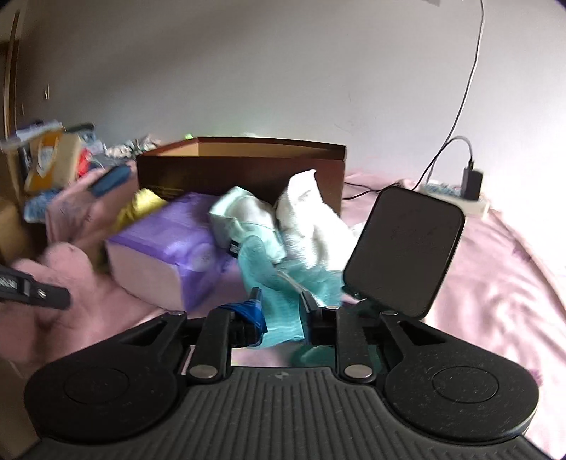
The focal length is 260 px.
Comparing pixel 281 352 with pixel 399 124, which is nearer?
pixel 281 352

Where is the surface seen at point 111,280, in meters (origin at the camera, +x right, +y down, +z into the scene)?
(-0.193, 0.056, 0.249)

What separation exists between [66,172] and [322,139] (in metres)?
0.81

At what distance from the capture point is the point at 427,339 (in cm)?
6.9

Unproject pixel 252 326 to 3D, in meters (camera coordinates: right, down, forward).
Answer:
(-0.012, 0.038, 0.099)

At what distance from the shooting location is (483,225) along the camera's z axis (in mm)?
430

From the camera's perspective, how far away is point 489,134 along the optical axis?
22.33 inches

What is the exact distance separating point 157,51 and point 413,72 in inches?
34.46

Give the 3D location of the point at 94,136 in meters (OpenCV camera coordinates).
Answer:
(-0.756, -0.378, 0.810)

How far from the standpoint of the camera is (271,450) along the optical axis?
0.111 feet

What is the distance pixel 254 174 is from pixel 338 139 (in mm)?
487

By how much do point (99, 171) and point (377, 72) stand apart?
2.922 feet

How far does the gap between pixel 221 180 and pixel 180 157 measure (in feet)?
0.22

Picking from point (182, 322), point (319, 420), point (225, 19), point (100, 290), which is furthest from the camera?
point (225, 19)

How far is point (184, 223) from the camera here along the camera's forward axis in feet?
0.82

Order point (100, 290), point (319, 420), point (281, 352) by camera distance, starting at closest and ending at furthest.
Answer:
point (319, 420) < point (281, 352) < point (100, 290)

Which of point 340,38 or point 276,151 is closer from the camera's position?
point 276,151

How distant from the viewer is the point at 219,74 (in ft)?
2.40

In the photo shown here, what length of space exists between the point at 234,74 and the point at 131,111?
48.6 centimetres

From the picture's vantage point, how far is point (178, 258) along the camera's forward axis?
0.20 meters

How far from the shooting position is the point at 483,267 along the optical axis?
29.5 centimetres

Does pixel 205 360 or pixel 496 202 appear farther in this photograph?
pixel 496 202

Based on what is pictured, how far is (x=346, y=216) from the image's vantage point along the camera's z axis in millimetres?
447
